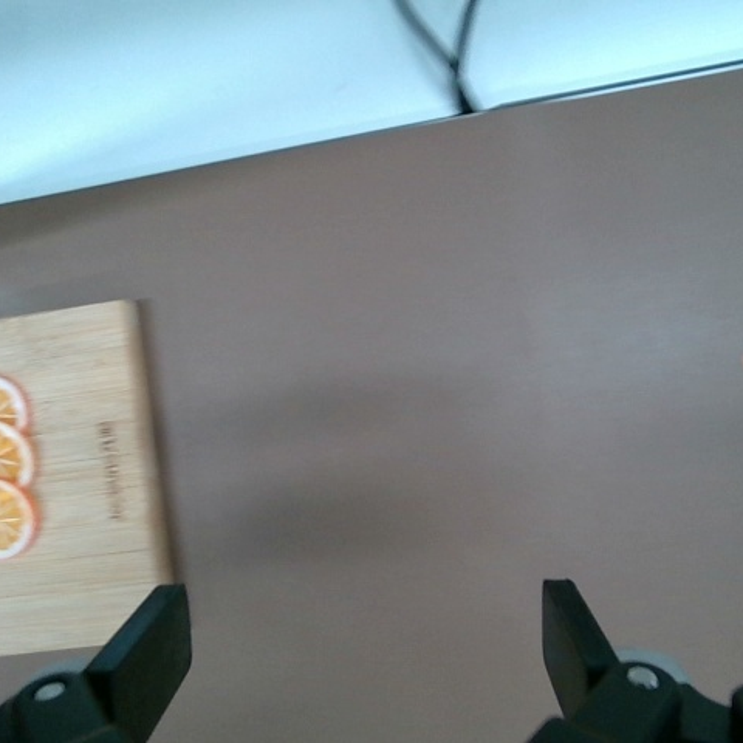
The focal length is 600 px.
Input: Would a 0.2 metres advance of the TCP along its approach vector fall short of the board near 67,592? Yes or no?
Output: Yes.
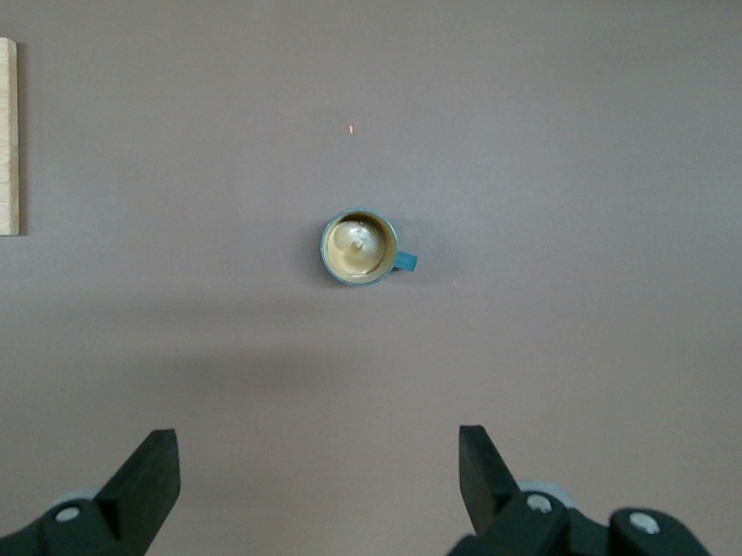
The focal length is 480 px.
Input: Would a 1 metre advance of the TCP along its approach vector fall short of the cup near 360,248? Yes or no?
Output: No.
